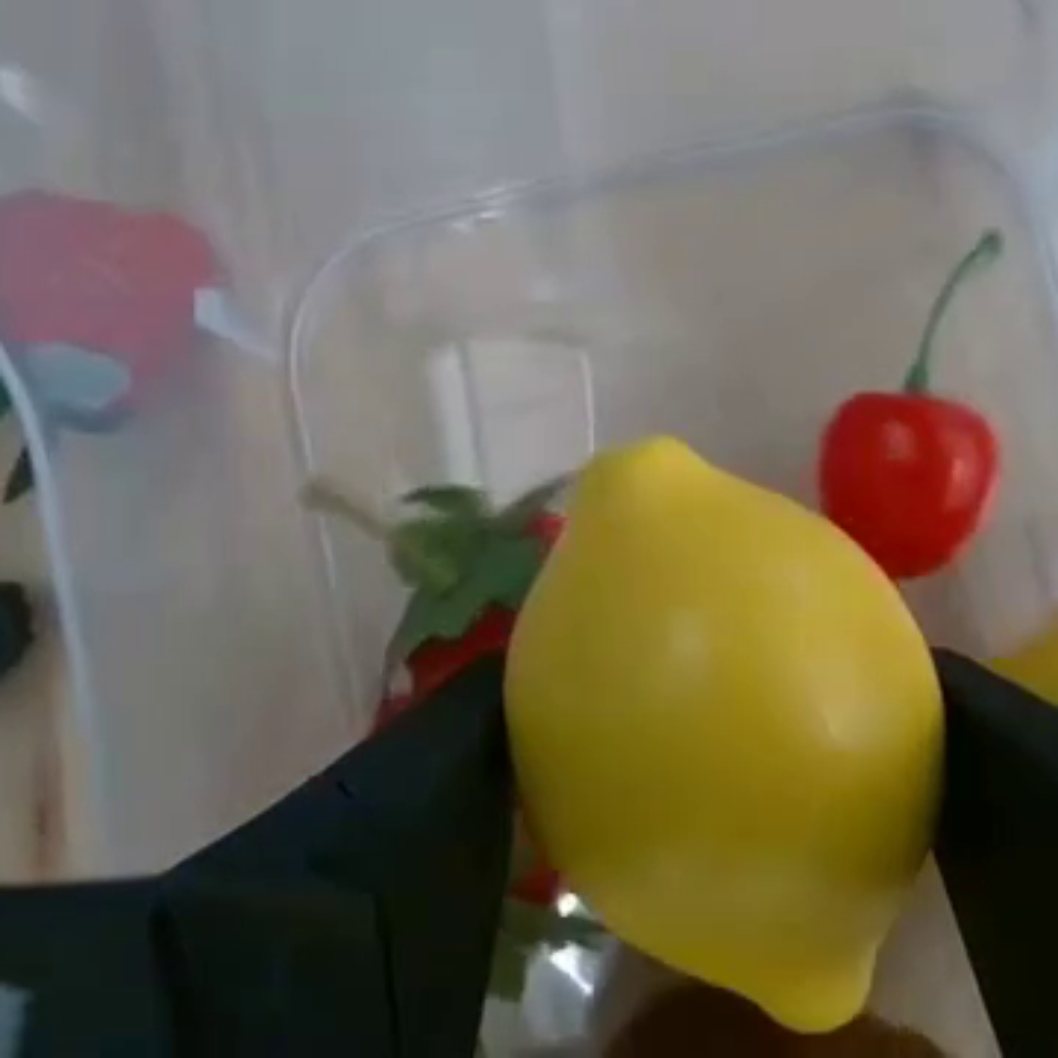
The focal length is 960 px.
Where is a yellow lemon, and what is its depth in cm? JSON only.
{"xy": [724, 730], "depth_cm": 8.0}
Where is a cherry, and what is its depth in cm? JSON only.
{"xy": [906, 483], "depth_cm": 11.9}
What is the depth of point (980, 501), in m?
0.120
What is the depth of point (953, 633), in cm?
13.8
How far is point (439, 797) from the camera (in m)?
0.075
